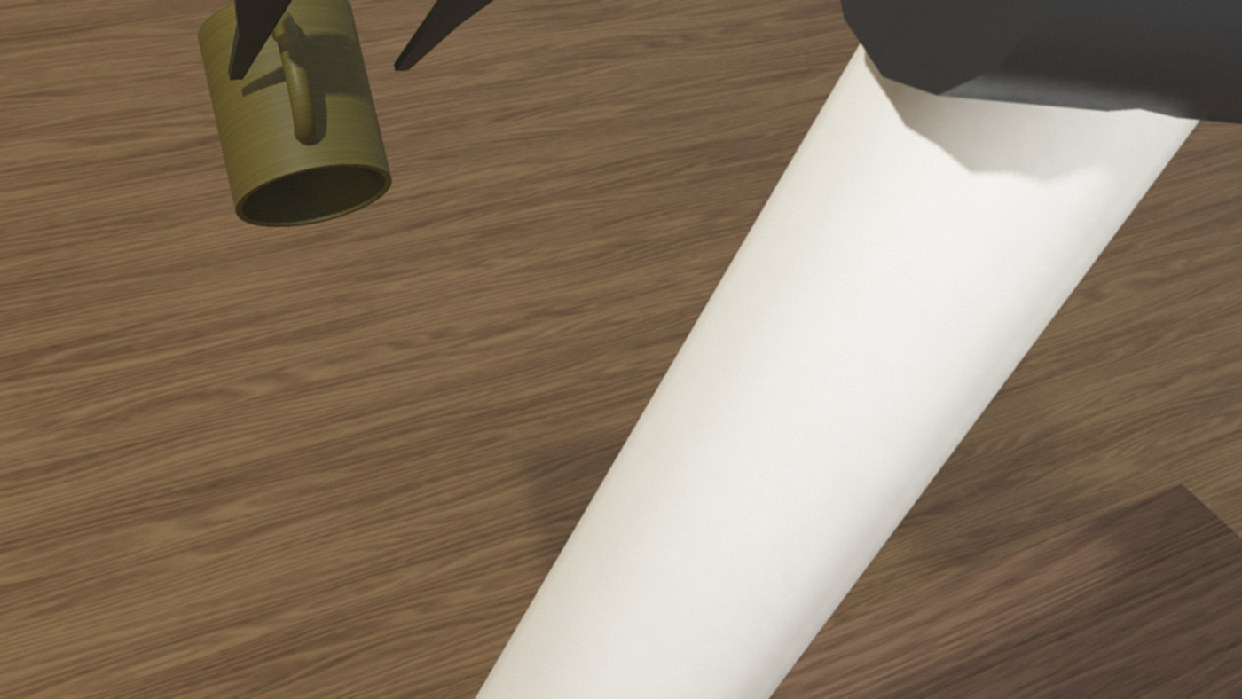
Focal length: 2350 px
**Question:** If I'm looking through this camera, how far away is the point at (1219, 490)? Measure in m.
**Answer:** About 2.88 meters.

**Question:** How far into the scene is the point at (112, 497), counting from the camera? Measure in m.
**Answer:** About 2.26 meters.

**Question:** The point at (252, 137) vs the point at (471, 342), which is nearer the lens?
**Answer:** The point at (252, 137).

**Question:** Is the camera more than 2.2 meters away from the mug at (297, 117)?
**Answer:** Nope.

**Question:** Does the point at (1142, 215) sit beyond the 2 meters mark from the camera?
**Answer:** Yep.

